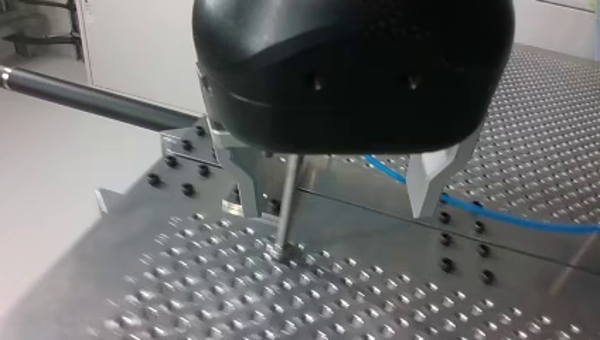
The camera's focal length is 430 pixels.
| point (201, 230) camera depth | 32.4 centimetres. |
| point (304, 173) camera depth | 40.3 centimetres. |
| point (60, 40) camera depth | 193.1 centimetres. |
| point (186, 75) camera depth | 170.3 centimetres. |
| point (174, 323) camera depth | 25.5 centimetres. |
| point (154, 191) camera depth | 34.7 centimetres. |
